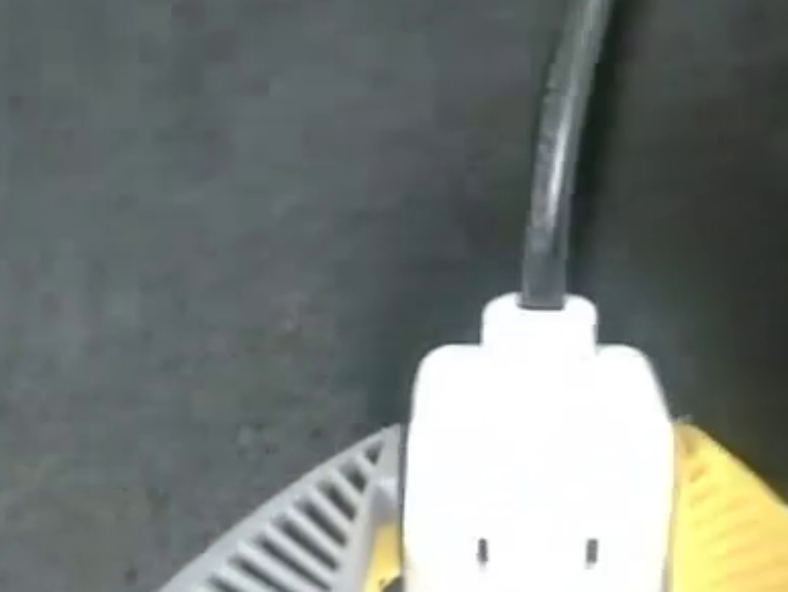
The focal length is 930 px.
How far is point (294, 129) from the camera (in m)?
0.092
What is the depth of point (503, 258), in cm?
9.8
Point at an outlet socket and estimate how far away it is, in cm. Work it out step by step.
Pixel: (539, 529)
Opposite edges: (403, 525), (670, 525)
Size in pixels = 670 - 403 = 267 px
Real size ≈ 2.7 cm
Distance from the camera = focal length * real size / size in pixels = 930 * 2.7 / 267 = 9.4 cm
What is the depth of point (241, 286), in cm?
9.9
